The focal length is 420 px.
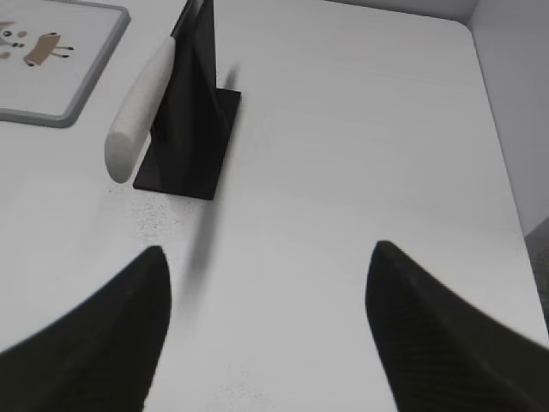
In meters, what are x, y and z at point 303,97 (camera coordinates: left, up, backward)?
(-0.032, 0.110, -0.502)

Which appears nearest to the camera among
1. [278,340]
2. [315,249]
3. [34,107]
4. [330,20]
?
[278,340]

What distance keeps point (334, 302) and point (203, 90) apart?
0.226 m

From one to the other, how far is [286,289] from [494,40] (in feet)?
1.373

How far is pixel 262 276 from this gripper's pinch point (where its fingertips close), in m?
0.249

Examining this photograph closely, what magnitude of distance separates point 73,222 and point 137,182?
66mm

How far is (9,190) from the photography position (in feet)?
1.294

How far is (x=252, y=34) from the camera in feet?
1.853

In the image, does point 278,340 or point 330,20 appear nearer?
point 278,340

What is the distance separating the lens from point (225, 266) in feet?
1.205

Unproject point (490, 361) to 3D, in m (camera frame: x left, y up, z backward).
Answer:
(-0.033, -0.027, -0.066)

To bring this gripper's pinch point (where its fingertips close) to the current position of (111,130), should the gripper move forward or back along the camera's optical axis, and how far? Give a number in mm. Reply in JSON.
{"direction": "forward", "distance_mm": 126}

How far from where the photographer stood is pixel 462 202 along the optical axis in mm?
428

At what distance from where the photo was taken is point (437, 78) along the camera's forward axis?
540 millimetres

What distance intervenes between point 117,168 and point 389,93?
1.210 ft

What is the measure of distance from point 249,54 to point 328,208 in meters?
0.246

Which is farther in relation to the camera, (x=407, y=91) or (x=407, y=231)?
(x=407, y=91)

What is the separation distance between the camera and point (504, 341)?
0.073m

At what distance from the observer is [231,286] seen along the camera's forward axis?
0.357 m

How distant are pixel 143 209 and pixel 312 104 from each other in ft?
0.750

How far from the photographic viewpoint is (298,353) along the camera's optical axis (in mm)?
330

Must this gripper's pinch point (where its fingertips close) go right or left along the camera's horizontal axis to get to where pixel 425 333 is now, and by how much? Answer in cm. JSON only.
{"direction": "right", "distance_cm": 3.1}

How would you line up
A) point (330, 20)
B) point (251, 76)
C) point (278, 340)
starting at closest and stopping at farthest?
point (278, 340), point (251, 76), point (330, 20)

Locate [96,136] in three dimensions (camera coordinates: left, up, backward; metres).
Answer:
(0.188, 0.055, -0.442)

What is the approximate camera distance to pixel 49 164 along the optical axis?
416 mm

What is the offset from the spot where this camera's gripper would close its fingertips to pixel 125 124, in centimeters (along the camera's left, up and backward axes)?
(8.8, 6.4, -12.9)

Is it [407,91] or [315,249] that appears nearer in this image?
[315,249]
